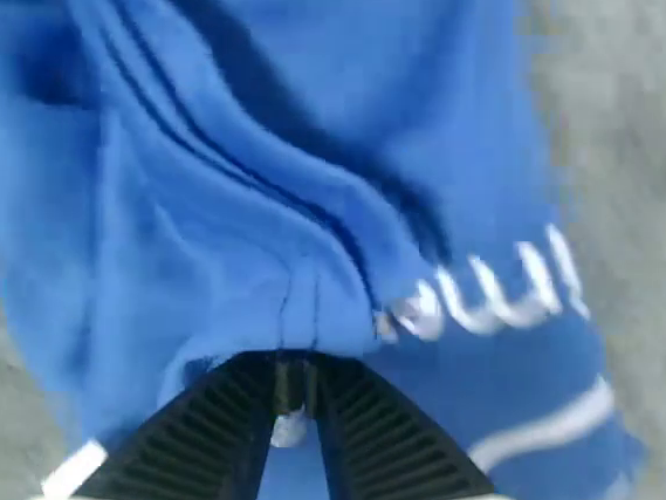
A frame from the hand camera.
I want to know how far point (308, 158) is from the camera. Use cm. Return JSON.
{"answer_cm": 11.6}
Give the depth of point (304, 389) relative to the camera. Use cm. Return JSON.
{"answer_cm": 12.0}
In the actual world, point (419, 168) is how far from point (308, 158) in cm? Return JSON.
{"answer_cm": 2.5}
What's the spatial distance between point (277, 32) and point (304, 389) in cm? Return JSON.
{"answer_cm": 7.8}
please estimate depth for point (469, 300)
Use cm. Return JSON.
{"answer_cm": 12.5}
